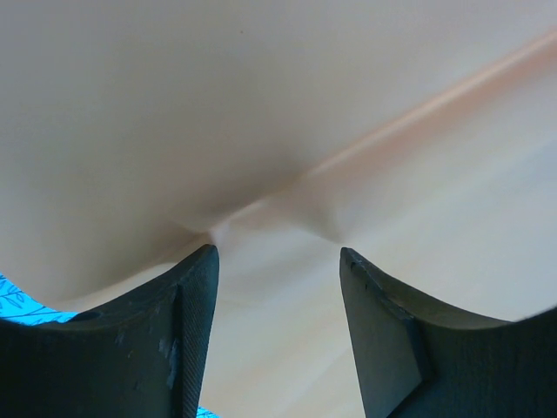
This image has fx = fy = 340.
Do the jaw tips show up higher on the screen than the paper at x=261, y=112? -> No.
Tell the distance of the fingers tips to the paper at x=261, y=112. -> It's 0.059 m.
